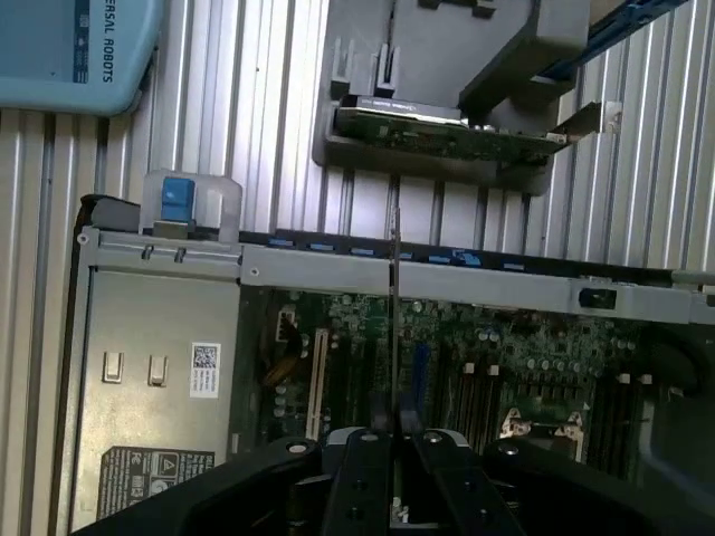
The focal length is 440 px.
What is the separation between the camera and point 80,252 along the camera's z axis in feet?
0.624

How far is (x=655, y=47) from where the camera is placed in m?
0.393

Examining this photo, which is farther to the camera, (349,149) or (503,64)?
(349,149)

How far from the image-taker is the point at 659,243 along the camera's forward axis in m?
0.398

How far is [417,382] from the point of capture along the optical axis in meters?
0.360

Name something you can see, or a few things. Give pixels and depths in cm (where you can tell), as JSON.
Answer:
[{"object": "ram", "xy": [393, 286]}, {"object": "motherboard", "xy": [469, 356], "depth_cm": 36.4}]

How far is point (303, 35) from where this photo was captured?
0.362 meters

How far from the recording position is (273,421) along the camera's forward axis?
13.80 inches

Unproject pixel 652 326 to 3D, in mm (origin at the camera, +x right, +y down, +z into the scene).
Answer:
(257, 46, 377)

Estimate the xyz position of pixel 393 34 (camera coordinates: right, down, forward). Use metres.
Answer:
(0.031, -0.198, 0.362)

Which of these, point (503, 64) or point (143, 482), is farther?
point (503, 64)

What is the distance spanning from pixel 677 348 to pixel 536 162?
19.0 centimetres

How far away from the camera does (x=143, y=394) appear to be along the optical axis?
7.81 inches

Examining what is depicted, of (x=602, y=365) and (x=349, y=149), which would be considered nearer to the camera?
(x=349, y=149)

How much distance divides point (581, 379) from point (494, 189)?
180mm

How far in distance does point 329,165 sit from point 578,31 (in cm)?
19.8

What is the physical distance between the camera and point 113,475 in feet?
0.650

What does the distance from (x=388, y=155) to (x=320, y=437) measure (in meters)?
0.236
